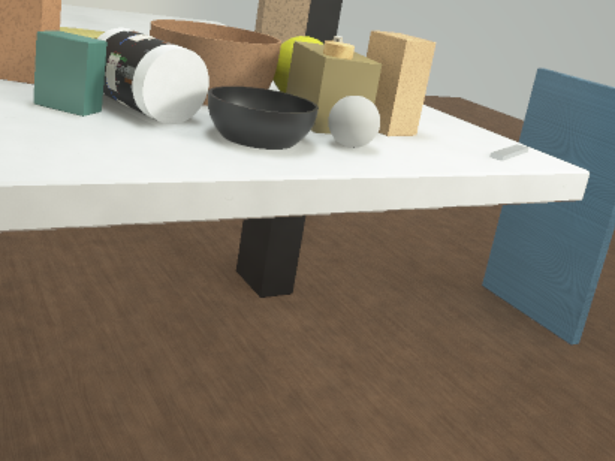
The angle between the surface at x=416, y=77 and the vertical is 0°.
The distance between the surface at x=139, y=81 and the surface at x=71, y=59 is 53 millimetres.
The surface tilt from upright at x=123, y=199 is 0°.
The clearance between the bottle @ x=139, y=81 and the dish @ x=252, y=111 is 9 millimetres.
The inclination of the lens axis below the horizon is 22°.
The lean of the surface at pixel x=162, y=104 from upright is 0°.
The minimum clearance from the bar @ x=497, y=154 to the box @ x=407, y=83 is 74 millimetres.
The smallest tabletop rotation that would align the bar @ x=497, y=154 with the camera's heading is 33°.
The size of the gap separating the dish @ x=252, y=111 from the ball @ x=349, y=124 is 14 millimetres.
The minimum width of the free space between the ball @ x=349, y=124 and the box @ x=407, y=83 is 48 millimetres.
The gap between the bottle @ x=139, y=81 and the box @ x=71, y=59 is 8 millimetres.
